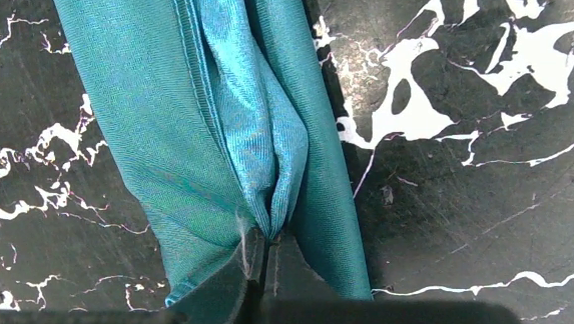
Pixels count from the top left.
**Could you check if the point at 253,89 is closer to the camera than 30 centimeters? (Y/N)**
Y

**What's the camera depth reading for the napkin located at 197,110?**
13.3 centimeters or so.

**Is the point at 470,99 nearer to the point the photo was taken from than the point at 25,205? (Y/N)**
Y

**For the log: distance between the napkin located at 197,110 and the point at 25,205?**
Looks like 12.8 centimeters.

